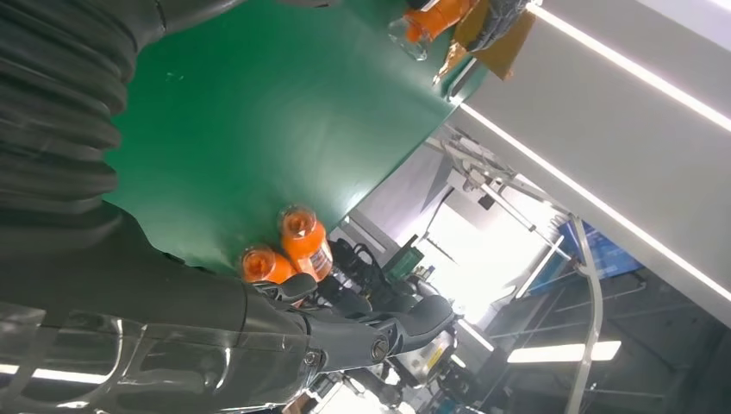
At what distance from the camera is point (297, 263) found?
0.66 metres

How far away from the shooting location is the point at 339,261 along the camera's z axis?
1766mm

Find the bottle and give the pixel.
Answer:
[432,15]

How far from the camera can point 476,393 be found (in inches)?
63.64
